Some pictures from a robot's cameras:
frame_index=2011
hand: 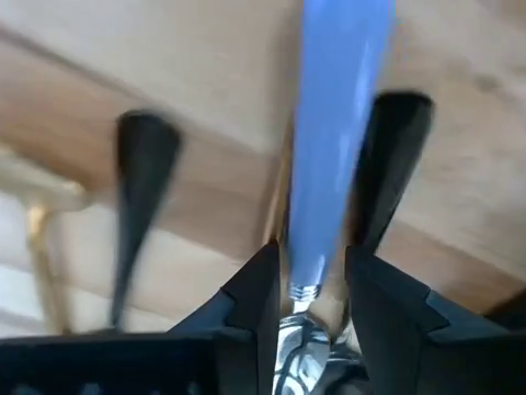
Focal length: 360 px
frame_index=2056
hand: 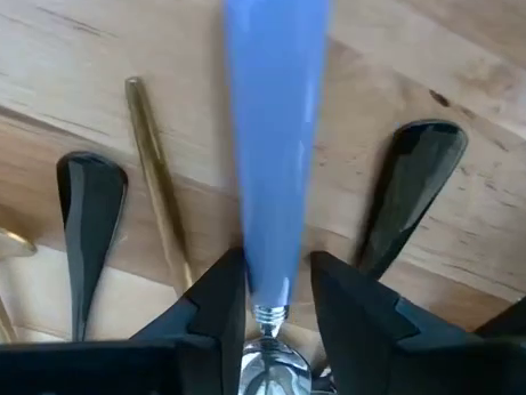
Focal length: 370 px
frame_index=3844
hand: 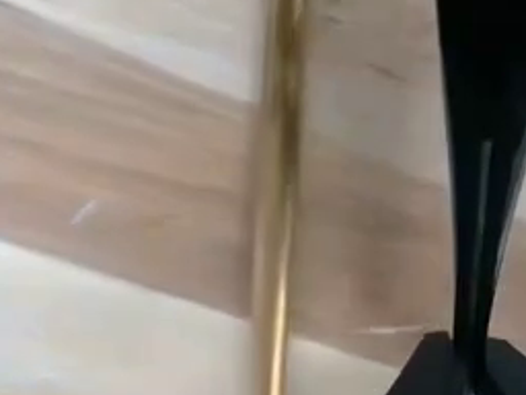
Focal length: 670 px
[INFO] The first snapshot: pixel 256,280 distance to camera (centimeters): 7.8
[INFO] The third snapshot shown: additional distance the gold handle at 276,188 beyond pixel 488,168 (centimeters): 3.1
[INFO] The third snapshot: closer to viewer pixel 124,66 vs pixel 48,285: pixel 124,66
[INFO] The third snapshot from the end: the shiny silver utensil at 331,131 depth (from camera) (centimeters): 7.9
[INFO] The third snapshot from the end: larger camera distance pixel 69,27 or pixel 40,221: pixel 40,221
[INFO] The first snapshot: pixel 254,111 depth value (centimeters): 9.0
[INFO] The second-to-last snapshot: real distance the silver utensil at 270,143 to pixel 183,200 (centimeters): 3.2
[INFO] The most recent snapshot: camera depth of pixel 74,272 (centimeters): 13.1
